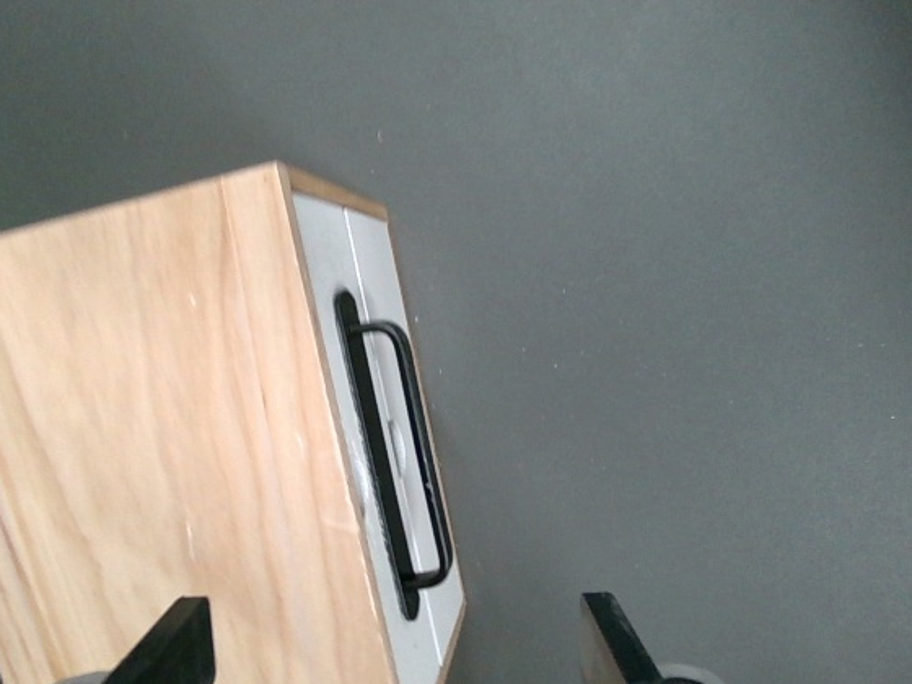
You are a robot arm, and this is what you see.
**Question:** In the direction the gripper is pointing, how far off is the black handle?
1) 22 cm
2) 13 cm
**Answer:** 1

**Question:** Is my end effector aligned on the black handle inside 2.9 cm?
1) No
2) Yes
**Answer:** 1

